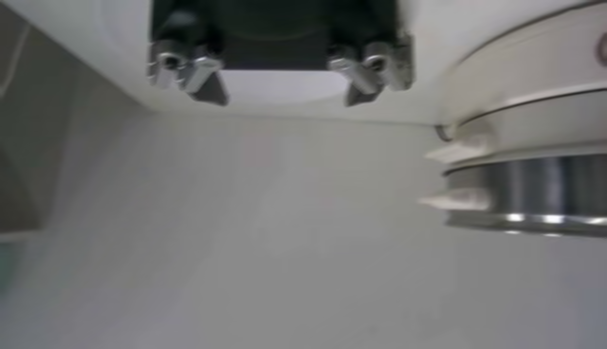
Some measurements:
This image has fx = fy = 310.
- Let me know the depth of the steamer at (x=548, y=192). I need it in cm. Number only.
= 28.7
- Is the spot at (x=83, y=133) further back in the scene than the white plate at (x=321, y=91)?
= yes
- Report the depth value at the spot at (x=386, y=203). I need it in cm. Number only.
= 69.4
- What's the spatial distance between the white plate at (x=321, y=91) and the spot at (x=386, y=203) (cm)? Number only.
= 33.1
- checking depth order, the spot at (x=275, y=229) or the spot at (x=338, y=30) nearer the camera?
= spot at (x=338, y=30)
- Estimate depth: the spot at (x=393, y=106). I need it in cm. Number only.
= 61.1
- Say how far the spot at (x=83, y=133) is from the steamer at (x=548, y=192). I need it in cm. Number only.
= 83.5
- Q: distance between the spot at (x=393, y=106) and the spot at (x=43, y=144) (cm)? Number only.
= 76.5
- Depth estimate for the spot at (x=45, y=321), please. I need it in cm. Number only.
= 63.3
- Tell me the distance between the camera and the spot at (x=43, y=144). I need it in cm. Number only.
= 68.8
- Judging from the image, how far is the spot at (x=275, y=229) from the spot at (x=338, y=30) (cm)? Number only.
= 57.7
